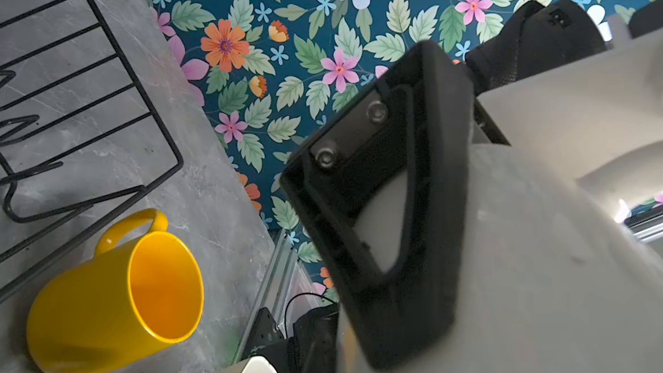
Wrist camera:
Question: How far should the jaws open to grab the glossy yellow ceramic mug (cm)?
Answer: 7.9 cm

